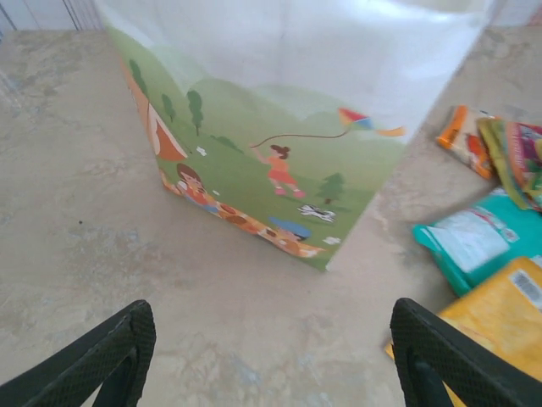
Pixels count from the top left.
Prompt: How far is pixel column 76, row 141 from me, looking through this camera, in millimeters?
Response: 399 millimeters.

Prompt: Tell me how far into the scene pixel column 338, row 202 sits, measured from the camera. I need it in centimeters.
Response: 21.5 centimeters.

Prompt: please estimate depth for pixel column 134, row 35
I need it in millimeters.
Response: 192 millimeters.

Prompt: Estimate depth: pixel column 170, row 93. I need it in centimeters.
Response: 20.8 centimeters.

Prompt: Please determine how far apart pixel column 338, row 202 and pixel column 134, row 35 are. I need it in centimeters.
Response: 16.0 centimeters.

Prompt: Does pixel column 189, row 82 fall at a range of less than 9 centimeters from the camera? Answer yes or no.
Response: No.

